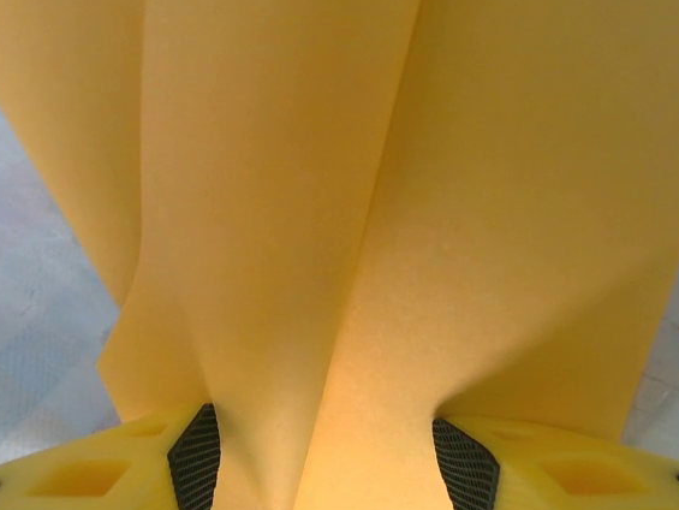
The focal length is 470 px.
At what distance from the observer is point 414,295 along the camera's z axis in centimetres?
6.6

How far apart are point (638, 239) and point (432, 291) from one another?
0.024 m

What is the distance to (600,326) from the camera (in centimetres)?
5.9

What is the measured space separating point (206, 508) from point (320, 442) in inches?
1.00

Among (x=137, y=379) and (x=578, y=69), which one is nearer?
(x=578, y=69)

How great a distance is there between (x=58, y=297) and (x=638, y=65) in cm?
10.5

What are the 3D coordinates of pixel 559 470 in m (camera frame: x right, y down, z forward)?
(0.032, 0.032, 0.070)

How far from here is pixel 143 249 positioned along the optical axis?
75 millimetres

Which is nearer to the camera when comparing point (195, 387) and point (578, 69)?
point (578, 69)

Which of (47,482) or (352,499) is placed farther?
(352,499)

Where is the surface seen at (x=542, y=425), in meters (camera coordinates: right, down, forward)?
(0.033, 0.027, 0.077)

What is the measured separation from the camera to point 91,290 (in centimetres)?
9.1

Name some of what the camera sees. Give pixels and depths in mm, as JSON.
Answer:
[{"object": "paper", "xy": [309, 199], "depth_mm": 60}]

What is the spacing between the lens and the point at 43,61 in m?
0.059

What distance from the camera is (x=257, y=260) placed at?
6.9 cm

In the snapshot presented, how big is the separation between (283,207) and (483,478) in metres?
0.051

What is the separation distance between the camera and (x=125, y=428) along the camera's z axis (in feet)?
0.252

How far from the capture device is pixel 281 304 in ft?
0.241
